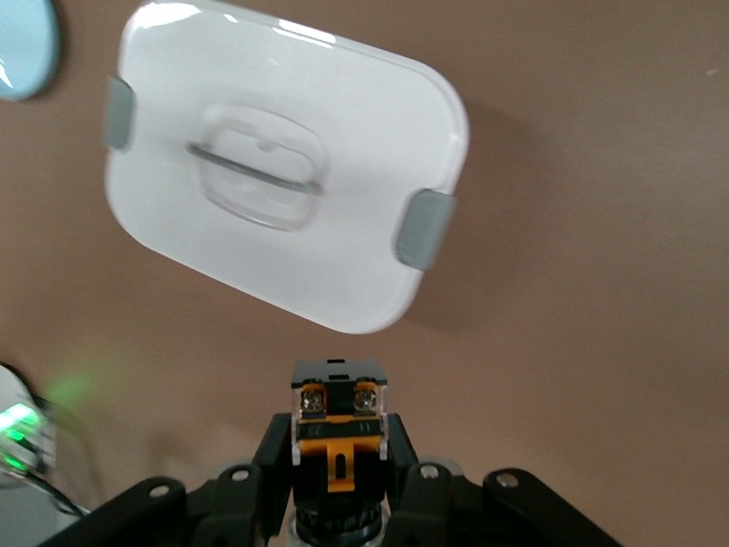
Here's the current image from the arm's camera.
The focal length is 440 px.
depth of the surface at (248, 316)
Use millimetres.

619 mm

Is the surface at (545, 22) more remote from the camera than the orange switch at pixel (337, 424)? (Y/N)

Y

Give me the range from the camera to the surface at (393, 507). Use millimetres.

112 mm

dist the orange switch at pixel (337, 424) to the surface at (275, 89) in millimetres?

323 mm

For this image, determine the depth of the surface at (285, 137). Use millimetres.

378 mm

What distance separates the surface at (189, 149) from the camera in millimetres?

408 mm

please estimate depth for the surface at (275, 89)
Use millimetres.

369 mm

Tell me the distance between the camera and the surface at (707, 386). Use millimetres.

468 mm

